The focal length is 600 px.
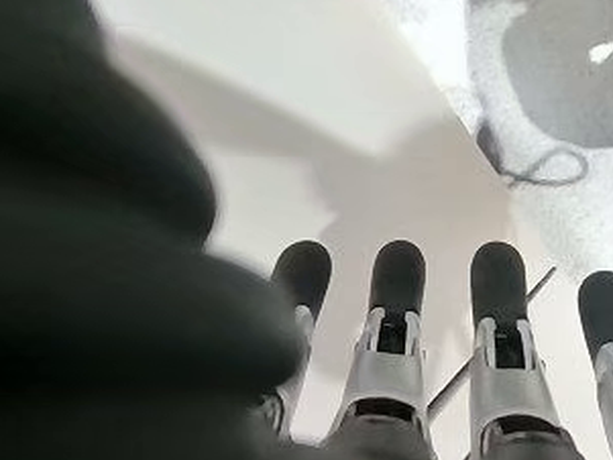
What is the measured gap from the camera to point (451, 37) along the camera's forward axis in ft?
1.946

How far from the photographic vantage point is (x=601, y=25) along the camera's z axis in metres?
0.524

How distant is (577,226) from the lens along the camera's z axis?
1.776 feet

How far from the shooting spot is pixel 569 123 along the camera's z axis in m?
0.543

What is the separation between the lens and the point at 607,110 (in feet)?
1.723
